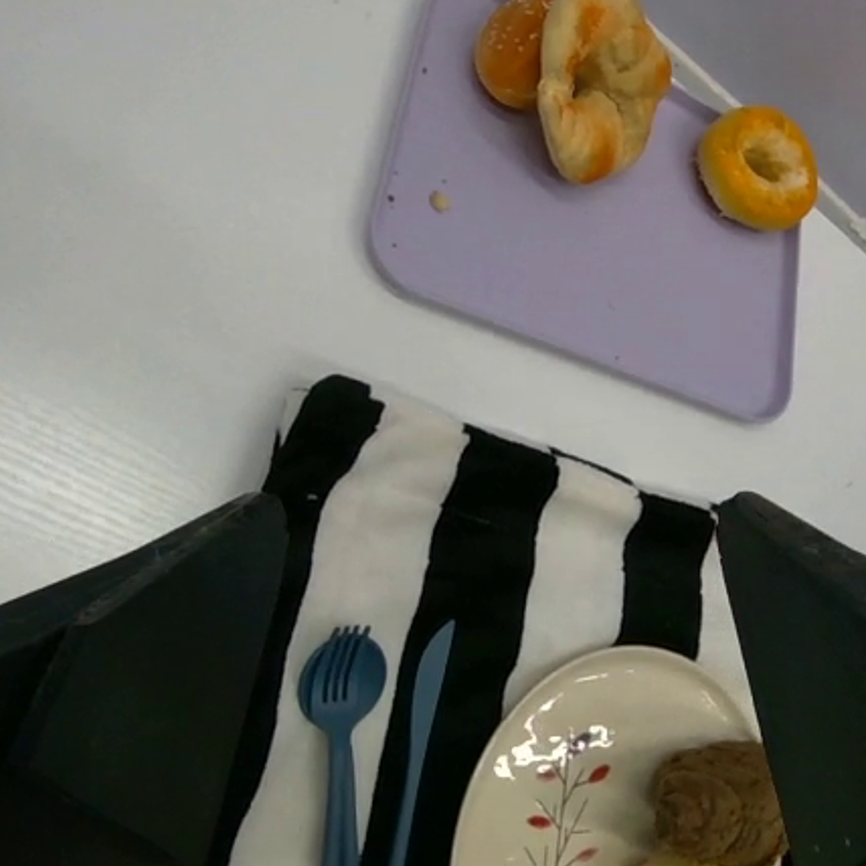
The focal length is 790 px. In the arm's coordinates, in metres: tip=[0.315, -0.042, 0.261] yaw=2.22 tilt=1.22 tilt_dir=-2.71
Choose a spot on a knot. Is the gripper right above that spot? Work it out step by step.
Knot: pixel (601, 73)
Where the gripper would land: (243, 588)
Offset right in the image ≈ 0.157 m
Offset up in the image ≈ 0.290 m
Image right, in the arm's axes = (cos(yaw), sin(yaw)) = (cos(2.22), sin(2.22)) = (-0.605, 0.797)
Image up, in the arm's axes = (-sin(yaw), cos(yaw)) = (-0.797, -0.605)
Move = offset right × image right + offset up × image up = 0.157 × (-0.605, 0.797) + 0.290 × (-0.797, -0.605) = (-0.326, -0.050) m
New position = tip + move = (0.315, -0.042) + (-0.326, -0.050) = (-0.011, -0.092) m
Distance to move = √((-0.326)² + (-0.050)²) = 0.330 m
Lined up (within 0.02 m)? 0.330 ≥ 0.02, so no
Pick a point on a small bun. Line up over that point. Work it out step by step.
Small bun: pixel (512, 49)
Where the gripper would land: (243, 588)
Offset right in the image ≈ 0.110 m
Offset up in the image ≈ 0.301 m
Image right, in the arm's axes = (cos(yaw), sin(yaw)) = (cos(2.22), sin(2.22)) = (-0.605, 0.797)
Image up, in the arm's axes = (-sin(yaw), cos(yaw)) = (-0.797, -0.605)
Move = offset right × image right + offset up × image up = 0.110 × (-0.605, 0.797) + 0.301 × (-0.797, -0.605) = (-0.306, -0.094) m
New position = tip + move = (0.315, -0.042) + (-0.306, -0.094) = (0.009, -0.136) m
Distance to move = √((-0.306)² + (-0.094)²) = 0.320 m
Lined up to begin with (within 0.02 m)? 0.320 ≥ 0.02, so no
